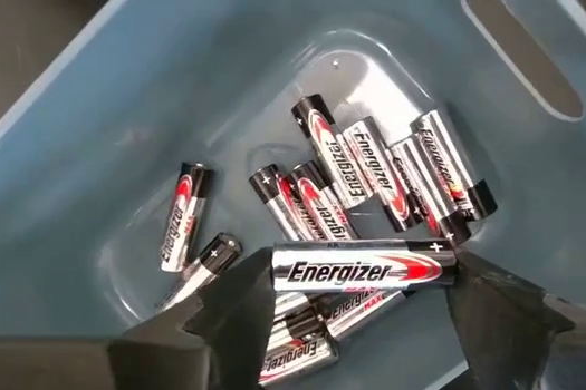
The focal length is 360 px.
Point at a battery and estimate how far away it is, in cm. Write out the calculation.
Location: (433, 126)
Opposite edges: (426, 114), (483, 217)
Size in pixels = √((483 − 426)² + (217 − 114)²) = 118 px
Physical size ≈ 4.5 cm
Distance from the camera = focal length × physical size ÷ size in pixels = 360 × 4.5 ÷ 118 = 13.7 cm
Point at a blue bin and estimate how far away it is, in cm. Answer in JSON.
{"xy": [41, 273], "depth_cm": 13.8}
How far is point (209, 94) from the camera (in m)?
0.136
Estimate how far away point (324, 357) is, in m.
0.155
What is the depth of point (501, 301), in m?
0.073
